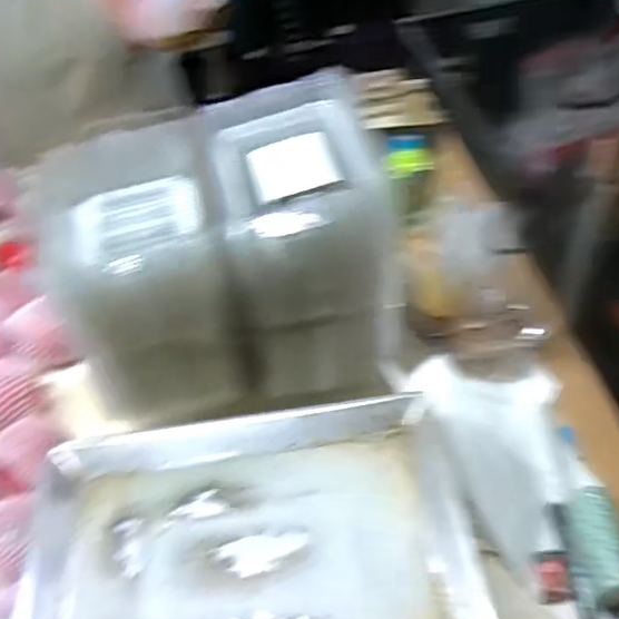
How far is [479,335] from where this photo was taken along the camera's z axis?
75.6 centimetres

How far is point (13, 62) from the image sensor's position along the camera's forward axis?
3.455 feet

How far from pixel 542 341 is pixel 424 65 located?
2.449 ft

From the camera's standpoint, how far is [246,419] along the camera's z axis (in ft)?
2.073

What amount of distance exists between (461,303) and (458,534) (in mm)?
289

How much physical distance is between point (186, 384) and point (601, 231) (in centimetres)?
44.8

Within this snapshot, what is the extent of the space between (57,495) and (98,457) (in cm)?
4.8

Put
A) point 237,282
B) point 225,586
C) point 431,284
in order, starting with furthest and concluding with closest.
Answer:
point 431,284, point 237,282, point 225,586

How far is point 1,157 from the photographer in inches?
44.37

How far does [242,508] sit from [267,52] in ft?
8.391

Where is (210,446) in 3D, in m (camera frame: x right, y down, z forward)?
(-0.090, 0.128, 0.606)

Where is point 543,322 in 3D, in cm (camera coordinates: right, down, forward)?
(26.7, 1.7, 75.9)

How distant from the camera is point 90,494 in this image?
564mm

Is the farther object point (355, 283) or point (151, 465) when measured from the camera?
point (355, 283)

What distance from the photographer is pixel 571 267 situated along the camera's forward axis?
729 mm

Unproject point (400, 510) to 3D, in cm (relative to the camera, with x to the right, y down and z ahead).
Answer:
(7.4, 16.4, 52.6)

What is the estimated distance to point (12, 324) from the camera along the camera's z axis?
818 millimetres

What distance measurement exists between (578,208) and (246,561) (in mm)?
474

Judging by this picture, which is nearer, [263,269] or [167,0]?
[263,269]

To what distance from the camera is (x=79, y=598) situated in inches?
20.03

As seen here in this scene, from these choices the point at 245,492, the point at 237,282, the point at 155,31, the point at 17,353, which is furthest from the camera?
the point at 155,31

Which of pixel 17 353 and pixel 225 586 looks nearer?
pixel 225 586

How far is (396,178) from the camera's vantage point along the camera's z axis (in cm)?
83.5
